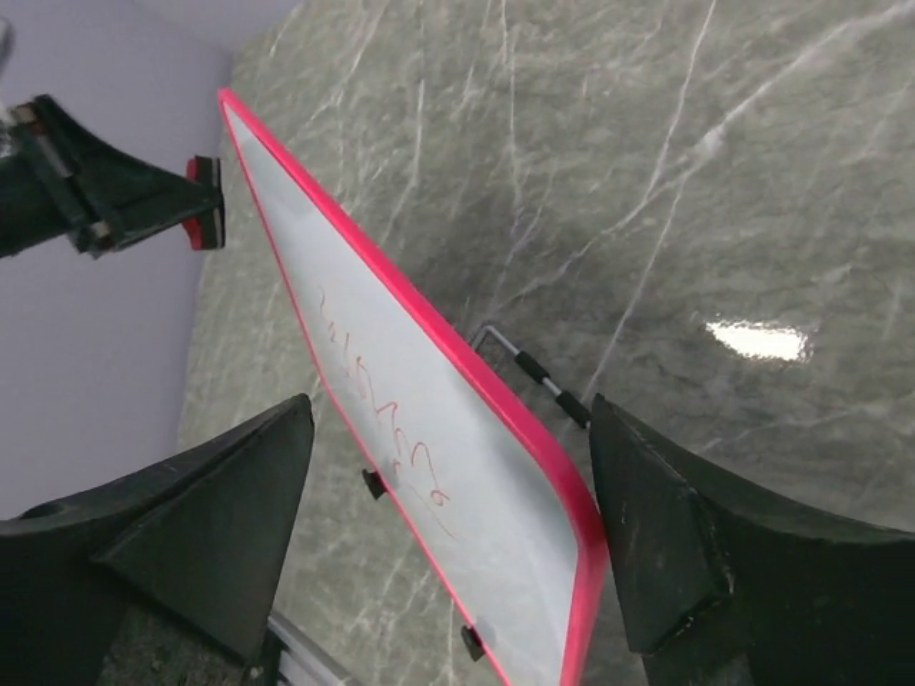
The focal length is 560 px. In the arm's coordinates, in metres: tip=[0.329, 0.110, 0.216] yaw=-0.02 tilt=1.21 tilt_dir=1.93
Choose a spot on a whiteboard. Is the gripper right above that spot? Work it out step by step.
Whiteboard: at (496, 506)
Going straight down, the gripper lands at: (479, 411)
Gap right in the image ≈ -0.021 m, ignoring height (the point only appears right of the landing spot because of the viewpoint)
Gap up in the image ≈ -0.029 m
Image right, in the arm's axes = (cos(yaw), sin(yaw)) = (cos(-0.02), sin(-0.02)) = (1.000, -0.020)
Image up, in the arm's axes = (-sin(yaw), cos(yaw)) = (0.020, 1.000)
Move = gap right * image right + gap up * image up = -0.021 * (1.000, -0.020) + (-0.029) * (0.020, 1.000) = (-0.022, -0.029) m
New position = tip + move = (0.329, 0.110) + (-0.022, -0.029) = (0.307, 0.081) m
Length of the move = sqrt((-0.022)^2 + (-0.029)^2) = 0.036 m
Lined up (within 0.02 m)? 0.036 >= 0.02, so no
